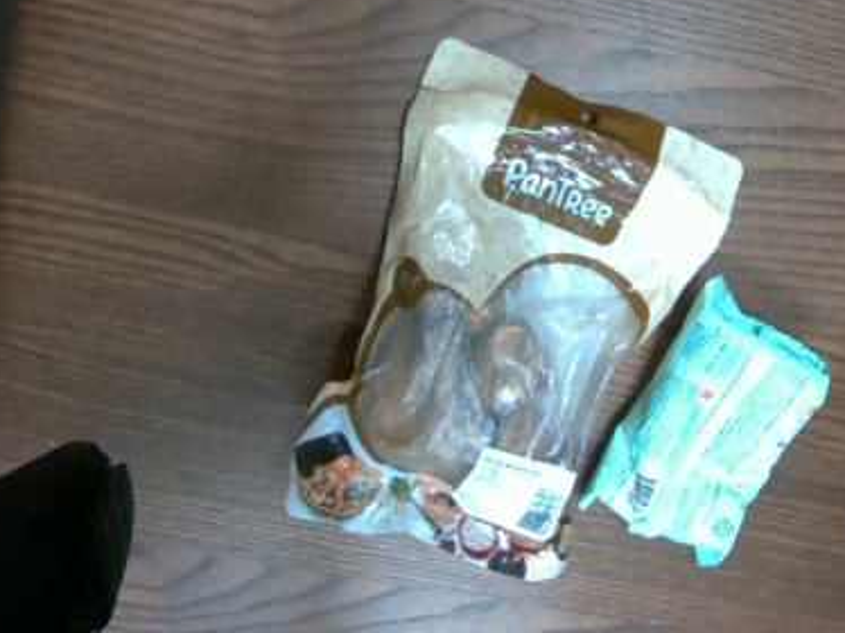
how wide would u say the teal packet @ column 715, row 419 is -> Roughly 0.073 m
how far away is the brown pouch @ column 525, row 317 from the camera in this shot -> Roughly 0.336 m
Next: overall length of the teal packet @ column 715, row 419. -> Roughly 0.117 m
